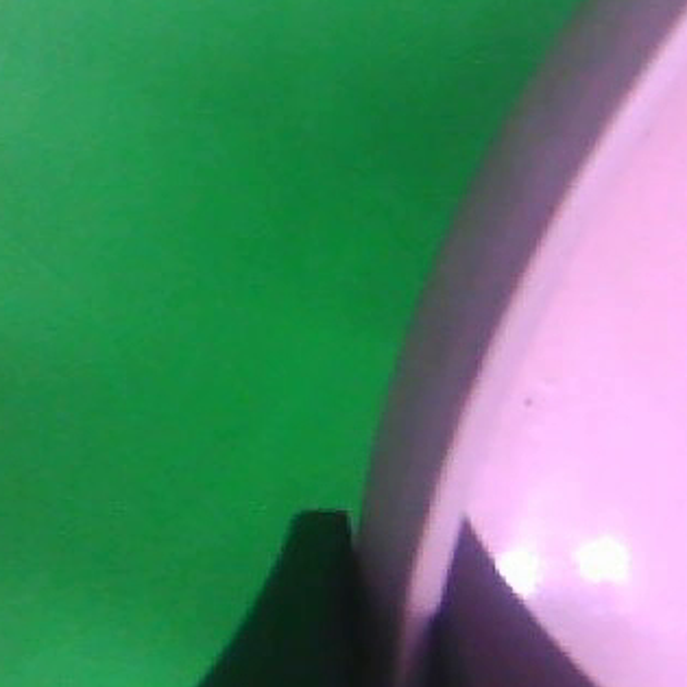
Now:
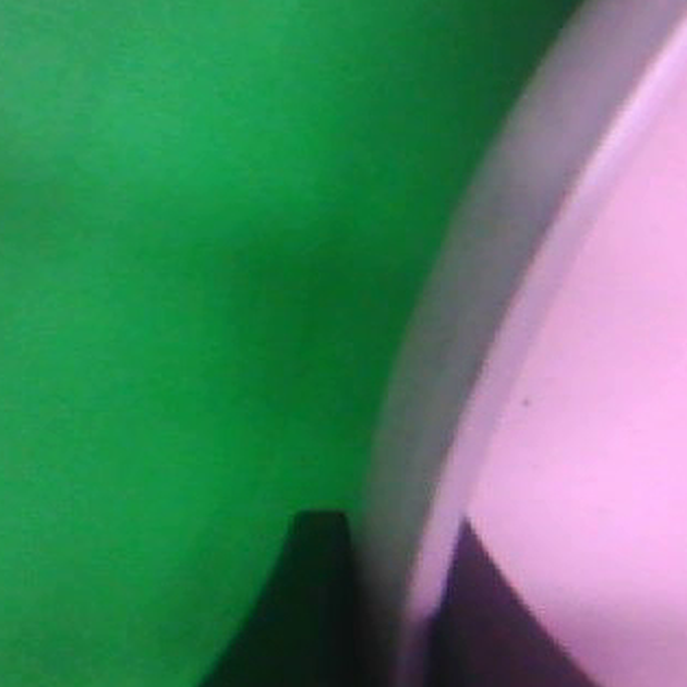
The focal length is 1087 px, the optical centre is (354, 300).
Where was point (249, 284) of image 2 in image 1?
out of view
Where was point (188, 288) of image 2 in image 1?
out of view
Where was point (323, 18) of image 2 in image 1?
out of view
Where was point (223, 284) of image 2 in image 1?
out of view
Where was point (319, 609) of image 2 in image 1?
on the gripper
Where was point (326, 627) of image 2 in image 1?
on the gripper
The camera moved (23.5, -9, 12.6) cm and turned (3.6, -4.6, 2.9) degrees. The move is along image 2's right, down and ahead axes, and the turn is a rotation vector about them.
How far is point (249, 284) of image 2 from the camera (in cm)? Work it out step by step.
In image 1: out of view, so can't triangulate
Depth ≈ 19.5 cm
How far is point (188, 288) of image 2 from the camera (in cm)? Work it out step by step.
In image 1: out of view, so can't triangulate
Depth ≈ 19.0 cm
